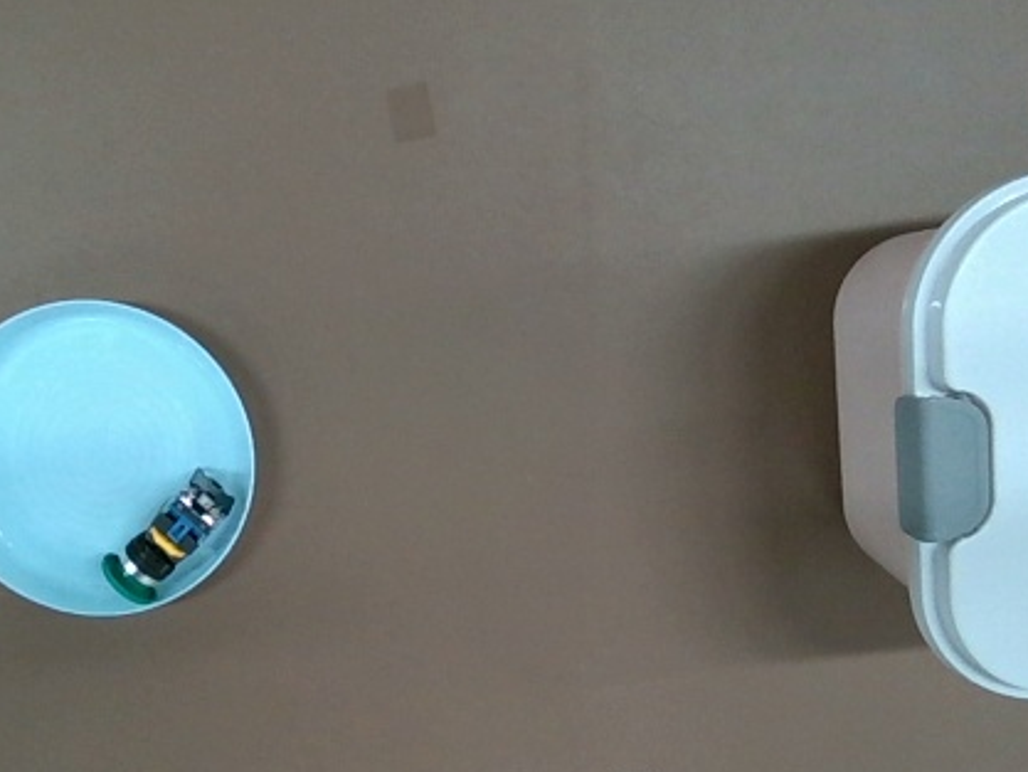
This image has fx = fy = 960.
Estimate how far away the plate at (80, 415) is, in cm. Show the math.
Real size ≈ 18.3 cm
Opposite edges: (93, 302), (93, 615)
Size in pixels = 615 − 302 = 313 px
Depth = focal length × real size / size in pixels = 960 × 18.3 / 313 = 56.1 cm
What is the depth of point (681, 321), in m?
0.552
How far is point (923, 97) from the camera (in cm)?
53.1
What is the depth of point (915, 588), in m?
0.430
